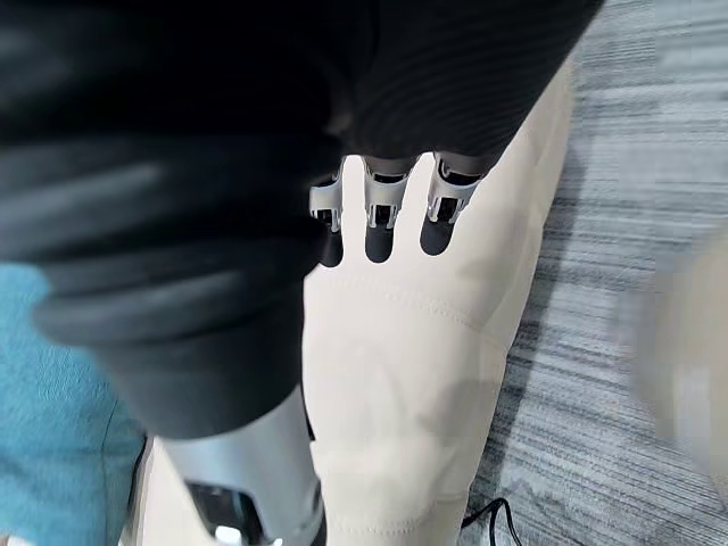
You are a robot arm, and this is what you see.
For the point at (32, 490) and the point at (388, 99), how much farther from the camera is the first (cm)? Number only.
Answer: 24
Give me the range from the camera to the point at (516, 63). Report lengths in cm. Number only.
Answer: 7
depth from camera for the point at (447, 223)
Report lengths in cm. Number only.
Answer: 16
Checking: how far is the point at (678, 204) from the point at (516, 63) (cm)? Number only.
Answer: 65
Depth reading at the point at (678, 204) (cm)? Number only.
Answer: 52
